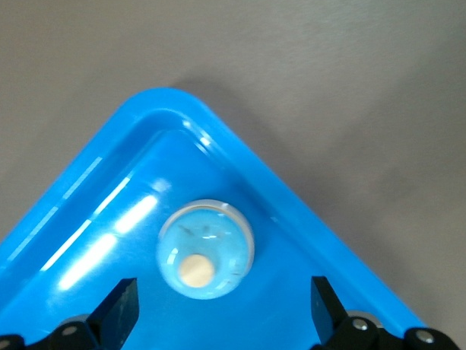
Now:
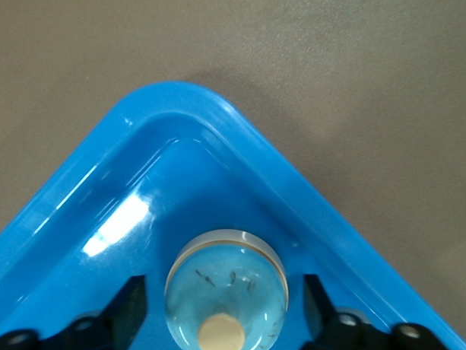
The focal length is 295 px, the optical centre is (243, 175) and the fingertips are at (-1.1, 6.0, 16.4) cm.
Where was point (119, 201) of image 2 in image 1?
[124, 178]
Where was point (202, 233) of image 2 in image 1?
[189, 202]
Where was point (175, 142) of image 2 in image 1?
[166, 132]
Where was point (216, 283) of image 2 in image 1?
[195, 234]
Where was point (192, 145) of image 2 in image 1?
[179, 134]
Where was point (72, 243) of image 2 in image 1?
[83, 217]
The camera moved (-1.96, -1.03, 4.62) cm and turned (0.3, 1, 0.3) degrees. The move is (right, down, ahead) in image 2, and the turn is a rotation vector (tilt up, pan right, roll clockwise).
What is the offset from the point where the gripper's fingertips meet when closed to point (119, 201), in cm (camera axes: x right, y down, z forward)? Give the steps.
Same point in image 1: (124, 178)
Lens distortion: small
Without the rotation = (124, 178) rotated by (-0.3, -1, -0.3) degrees = (118, 180)
Disparity in y = 180 - 201 = -21 px
Pixels from centre = 180 - 175 = 5 px
Depth = (focal length × move down - pixels from centre × move ahead) / disparity = (295 × (-1.03) - 5 × 4.62) / (-21) = (-303.85 - 23.1) / (-21) = -326.95 / (-21) = 15.6 cm
Right of the camera = (x - centre x) × depth / focal length = (119 - 243) × 15.6 / 295 = -6.6 cm
Down from the camera = (y - centre y) × depth / focal length = (201 - 175) × 15.6 / 295 = 1.4 cm
From the fingertips = (right, down, depth) - fingertips = (-6.6, 1.4, 15.6) - (-1.1, 6.0, 16.4) = (-5.5, -4.6, -0.8) cm
Is that point where the fingertips would close? no
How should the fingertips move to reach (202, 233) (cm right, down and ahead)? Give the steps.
Same point in image 1: (189, 202)
Lens distortion: small
Without the rotation = (189, 202) rotated by (-0.3, -1, -0.3) degrees = (184, 204)
Disparity in y = 204 - 233 = -29 px
Pixels from centre = 204 - 175 = 29 px
Depth = (focal length × move down - pixels from centre × move ahead) / disparity = (295 × (-1.03) - 29 × 4.62) / (-29) = (-303.85 - 133.98) / (-29) = -437.83 / (-29) = 15.1 cm
Right of the camera = (x - centre x) × depth / focal length = (202 - 243) × 15.1 / 295 = -2.1 cm
Down from the camera = (y - centre y) × depth / focal length = (233 - 175) × 15.1 / 295 = 3.0 cm
From the fingertips = (right, down, depth) - fingertips = (-2.1, 3.0, 15.1) - (-1.1, 6.0, 16.4) = (-1.0, -3.0, -1.3) cm
Is that point where the fingertips would close? no
